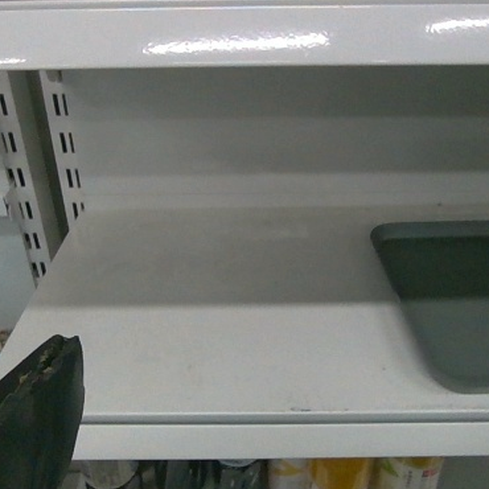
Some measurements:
Sideways adjustment for the shelf lip located at (431, 17)?
0.08 metres right
What forward distance along the gripper's pointing direction separates the fingertips from the shelf lip located at (431, 17)?
Approx. 0.19 metres
Homework: in the wrist camera image, how far above or below the gripper axis is the shelf lip located at (431, 17)?
0.03 metres up
